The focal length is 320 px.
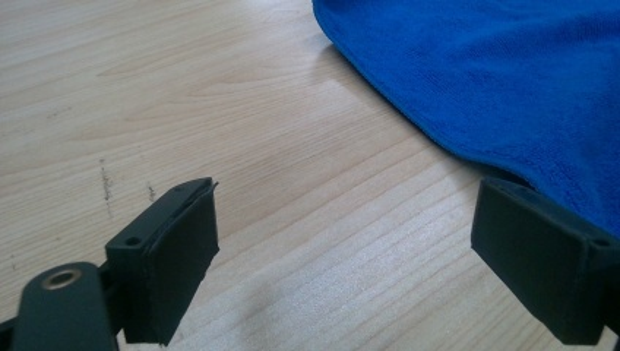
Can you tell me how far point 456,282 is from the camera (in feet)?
0.429

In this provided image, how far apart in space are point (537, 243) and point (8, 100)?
0.290 m

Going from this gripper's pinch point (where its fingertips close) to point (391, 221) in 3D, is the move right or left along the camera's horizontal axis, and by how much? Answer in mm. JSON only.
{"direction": "right", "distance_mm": 28}

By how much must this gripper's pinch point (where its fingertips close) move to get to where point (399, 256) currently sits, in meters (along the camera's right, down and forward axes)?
(0.029, 0.028, 0.025)

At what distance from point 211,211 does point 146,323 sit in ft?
0.108

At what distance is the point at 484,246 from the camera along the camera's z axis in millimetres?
88

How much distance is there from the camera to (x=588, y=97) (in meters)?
0.184

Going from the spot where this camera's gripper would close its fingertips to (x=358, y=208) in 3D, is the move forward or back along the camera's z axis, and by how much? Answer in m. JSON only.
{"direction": "forward", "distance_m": 0.039}

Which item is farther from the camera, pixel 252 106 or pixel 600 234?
pixel 252 106

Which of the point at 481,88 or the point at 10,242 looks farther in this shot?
the point at 481,88

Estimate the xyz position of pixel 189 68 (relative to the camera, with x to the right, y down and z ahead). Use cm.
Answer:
(-8.4, -7.5, 21.9)

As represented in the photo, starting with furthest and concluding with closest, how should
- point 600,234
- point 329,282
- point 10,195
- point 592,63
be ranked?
point 592,63, point 10,195, point 329,282, point 600,234

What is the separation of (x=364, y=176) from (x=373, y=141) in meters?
0.024

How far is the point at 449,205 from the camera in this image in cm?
15.2

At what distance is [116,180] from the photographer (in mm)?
166

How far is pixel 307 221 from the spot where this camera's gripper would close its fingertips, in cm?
4.0

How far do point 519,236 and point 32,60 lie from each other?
0.312 meters

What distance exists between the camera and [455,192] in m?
0.155

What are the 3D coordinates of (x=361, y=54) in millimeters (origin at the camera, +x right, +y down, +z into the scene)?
(34, -81, 211)

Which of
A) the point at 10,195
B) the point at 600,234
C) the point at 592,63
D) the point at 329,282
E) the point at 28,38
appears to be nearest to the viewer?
the point at 600,234

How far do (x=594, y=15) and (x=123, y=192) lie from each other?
0.323 metres

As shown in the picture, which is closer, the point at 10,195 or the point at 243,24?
the point at 10,195

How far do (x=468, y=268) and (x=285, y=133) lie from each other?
0.371 ft

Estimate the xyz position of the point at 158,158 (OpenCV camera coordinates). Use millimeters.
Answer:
(-84, -9, 174)

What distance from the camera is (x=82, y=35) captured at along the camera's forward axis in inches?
9.70

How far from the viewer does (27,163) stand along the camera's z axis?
0.575 feet

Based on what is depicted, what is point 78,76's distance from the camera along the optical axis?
21.7cm
